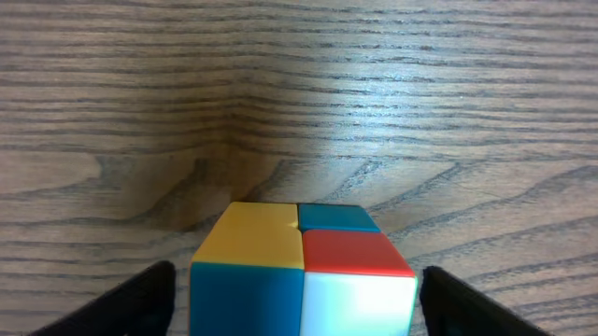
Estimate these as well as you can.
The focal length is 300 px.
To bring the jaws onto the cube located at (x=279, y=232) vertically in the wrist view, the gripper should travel 2.0 centimeters up.
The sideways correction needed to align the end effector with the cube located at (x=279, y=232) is 0.5 centimeters to the left.
